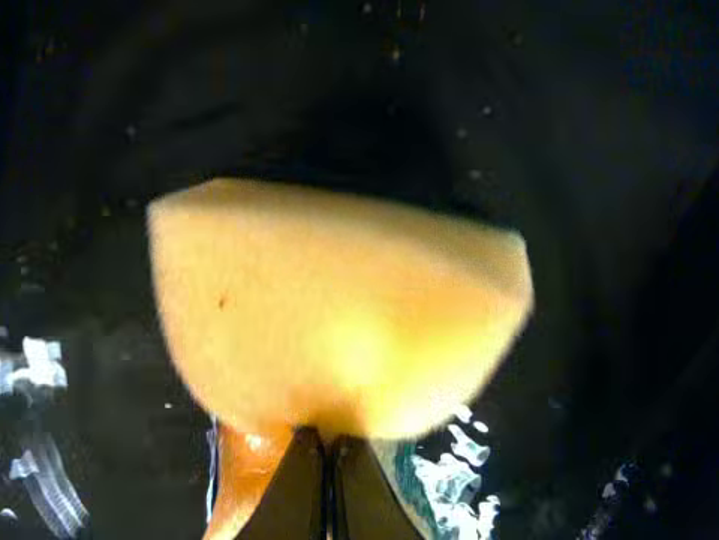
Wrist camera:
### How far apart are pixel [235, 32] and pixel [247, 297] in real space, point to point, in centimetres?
5.1

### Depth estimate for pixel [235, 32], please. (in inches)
3.6

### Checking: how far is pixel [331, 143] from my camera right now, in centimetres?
9.8

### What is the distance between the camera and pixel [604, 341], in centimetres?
11.1

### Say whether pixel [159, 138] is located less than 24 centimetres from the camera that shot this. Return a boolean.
true

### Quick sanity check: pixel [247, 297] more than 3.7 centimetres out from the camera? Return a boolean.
true

